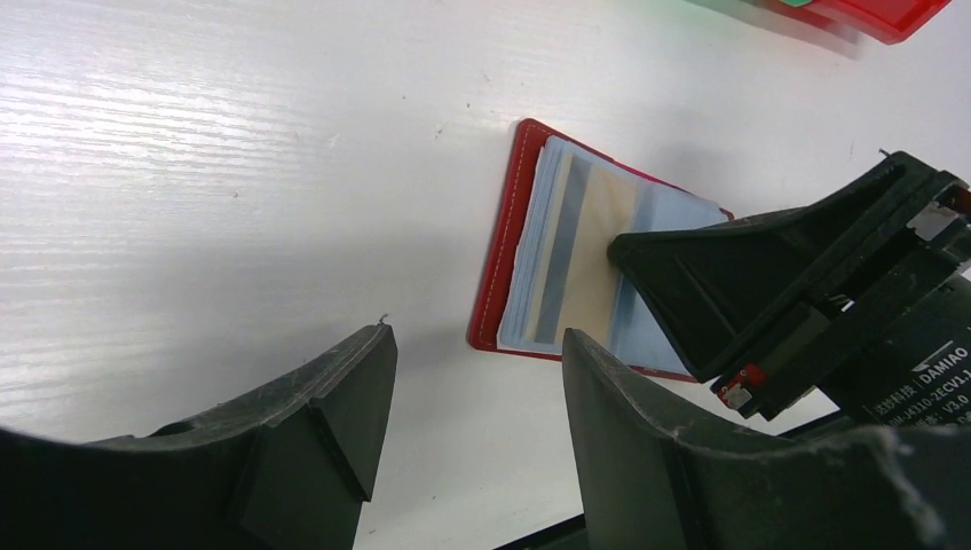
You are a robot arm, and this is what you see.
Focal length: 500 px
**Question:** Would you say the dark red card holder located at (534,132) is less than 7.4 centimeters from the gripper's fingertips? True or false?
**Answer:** false

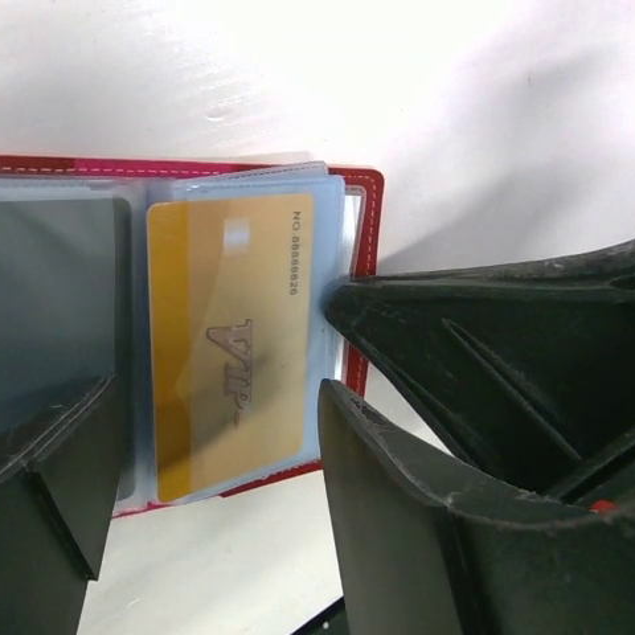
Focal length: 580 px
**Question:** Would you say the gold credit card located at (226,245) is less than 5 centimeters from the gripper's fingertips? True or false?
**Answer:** true

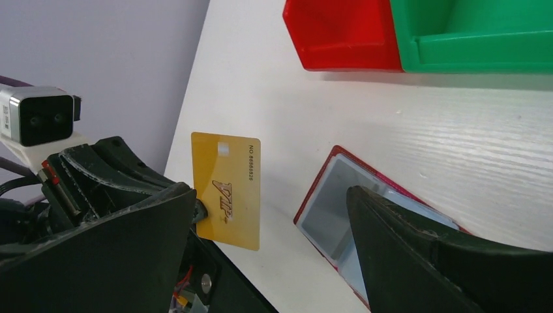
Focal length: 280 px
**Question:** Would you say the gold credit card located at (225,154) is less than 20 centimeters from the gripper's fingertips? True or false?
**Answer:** true

